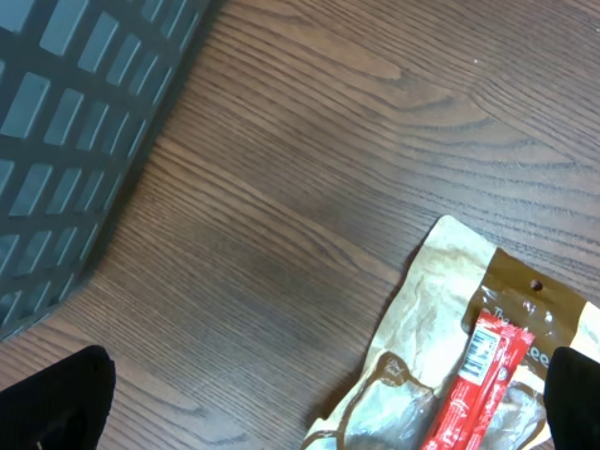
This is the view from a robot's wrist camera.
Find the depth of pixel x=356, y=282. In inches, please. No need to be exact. About 11in.
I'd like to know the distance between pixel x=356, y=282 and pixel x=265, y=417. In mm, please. My estimate is 120mm.
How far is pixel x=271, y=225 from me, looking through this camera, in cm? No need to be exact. 30cm from the camera.
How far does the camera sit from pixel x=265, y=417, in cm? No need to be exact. Approximately 30cm.
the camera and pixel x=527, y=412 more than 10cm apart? Yes.
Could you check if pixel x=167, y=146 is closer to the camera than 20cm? No.
